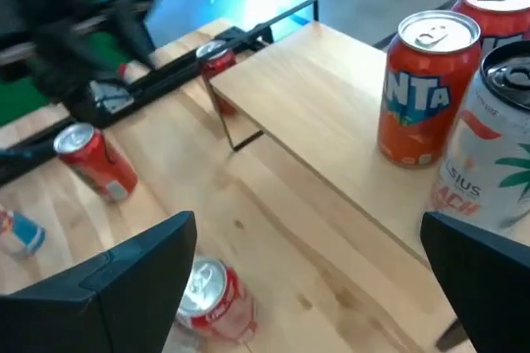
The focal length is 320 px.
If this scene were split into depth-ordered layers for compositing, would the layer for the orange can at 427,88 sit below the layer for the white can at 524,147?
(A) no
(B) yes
(B)

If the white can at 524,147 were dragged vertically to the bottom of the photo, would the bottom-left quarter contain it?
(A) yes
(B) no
(B)

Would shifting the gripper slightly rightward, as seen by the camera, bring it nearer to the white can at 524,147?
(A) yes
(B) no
(A)

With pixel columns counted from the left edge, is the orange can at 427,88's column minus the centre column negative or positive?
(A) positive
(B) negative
(A)

